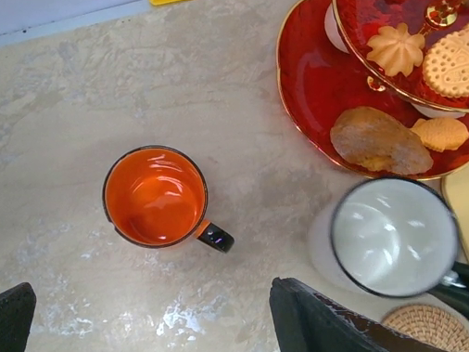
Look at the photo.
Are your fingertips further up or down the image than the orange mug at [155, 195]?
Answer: In the image, the fingertips appear further down.
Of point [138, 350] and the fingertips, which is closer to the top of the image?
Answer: The fingertips are closer to the top edge than point [138, 350].
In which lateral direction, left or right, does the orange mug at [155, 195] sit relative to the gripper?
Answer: That's left.
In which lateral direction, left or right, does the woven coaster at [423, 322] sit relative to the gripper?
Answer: That's right.
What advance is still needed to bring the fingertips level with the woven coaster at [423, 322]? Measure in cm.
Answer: The woven coaster at [423, 322] is 10.7 centimetres ahead.
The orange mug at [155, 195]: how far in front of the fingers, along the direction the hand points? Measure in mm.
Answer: The orange mug at [155, 195] is 220 millimetres ahead.
